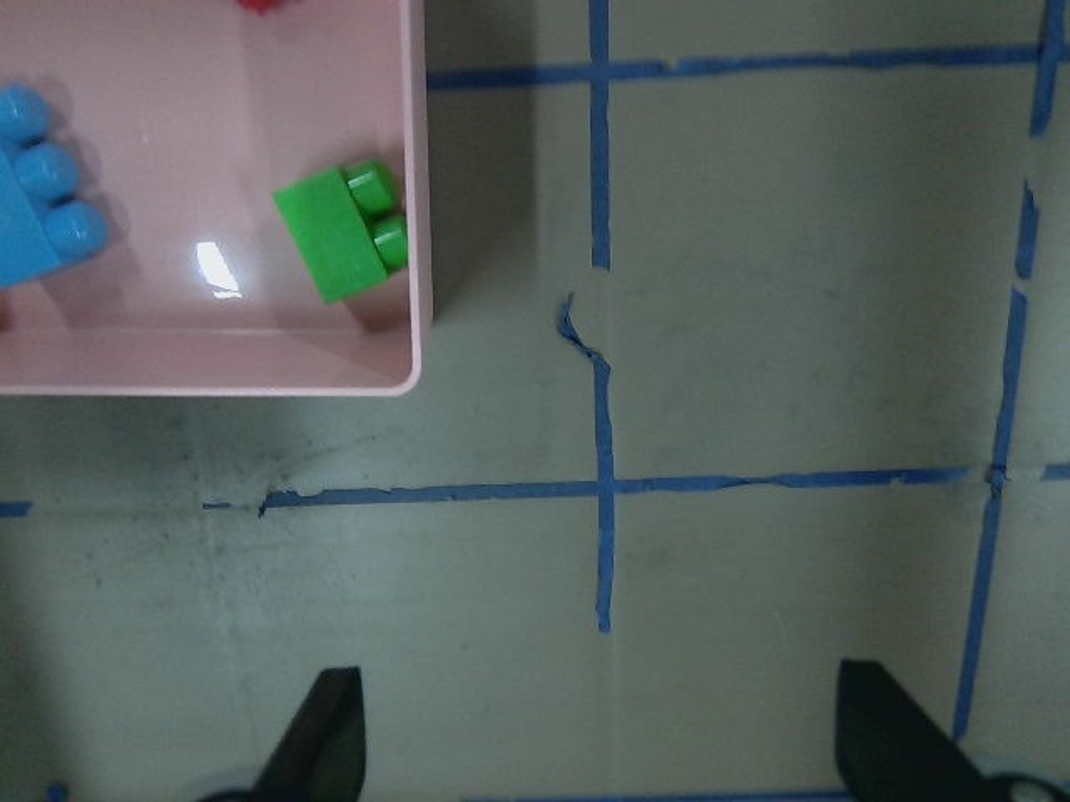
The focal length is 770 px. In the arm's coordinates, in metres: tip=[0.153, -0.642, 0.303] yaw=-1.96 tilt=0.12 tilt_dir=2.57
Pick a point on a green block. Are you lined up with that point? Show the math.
Green block: pixel (351, 246)
Going straight down, the gripper lands at: (570, 391)
Gap right in the image ≈ -0.115 m
Gap up in the image ≈ 0.088 m
Image right, in the arm's axes = (cos(yaw), sin(yaw)) = (cos(-1.96), sin(-1.96)) = (-0.379, -0.925)
Image up, in the arm's axes = (-sin(yaw), cos(yaw)) = (0.925, -0.379)
Move = gap right * image right + gap up * image up = -0.115 * (-0.379, -0.925) + 0.088 * (0.925, -0.379) = (0.125, 0.073) m
Goal = tip + move = (0.153, -0.642) + (0.125, 0.073) = (0.278, -0.569) m
Length of the move = sqrt(0.125^2 + 0.073^2) = 0.145 m
Lined up (within 0.02 m)? 0.145 >= 0.02, so no
